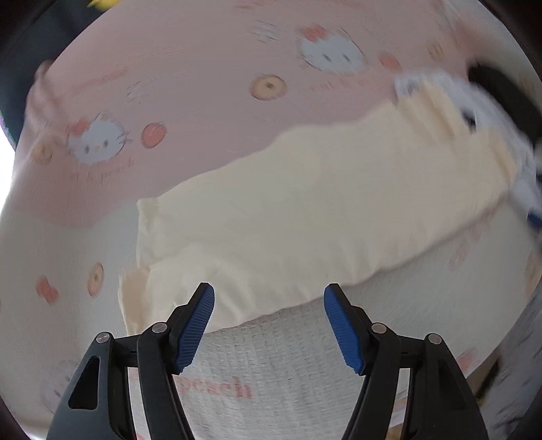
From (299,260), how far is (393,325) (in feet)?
0.336

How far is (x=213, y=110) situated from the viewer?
328mm

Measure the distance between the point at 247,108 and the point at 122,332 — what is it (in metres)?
0.399

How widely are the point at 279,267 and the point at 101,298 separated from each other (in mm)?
282

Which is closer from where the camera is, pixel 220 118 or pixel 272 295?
pixel 272 295

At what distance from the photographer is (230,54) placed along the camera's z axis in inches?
10.92

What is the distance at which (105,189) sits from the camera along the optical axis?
1.080ft

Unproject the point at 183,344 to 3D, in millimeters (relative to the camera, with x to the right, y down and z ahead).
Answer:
(-31, 43, 63)

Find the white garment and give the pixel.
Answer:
(440, 81)

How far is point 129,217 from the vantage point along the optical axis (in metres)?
0.283

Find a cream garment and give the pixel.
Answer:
(305, 210)

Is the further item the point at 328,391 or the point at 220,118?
the point at 220,118

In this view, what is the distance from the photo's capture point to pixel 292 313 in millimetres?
165

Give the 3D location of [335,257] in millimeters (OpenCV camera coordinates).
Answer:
(58, 26, 174)

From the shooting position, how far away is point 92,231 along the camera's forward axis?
0.304m

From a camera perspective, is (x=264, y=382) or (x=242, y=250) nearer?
(x=264, y=382)

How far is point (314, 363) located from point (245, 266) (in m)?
0.105

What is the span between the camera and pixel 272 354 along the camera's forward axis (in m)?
0.152

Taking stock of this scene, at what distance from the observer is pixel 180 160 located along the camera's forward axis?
305 millimetres
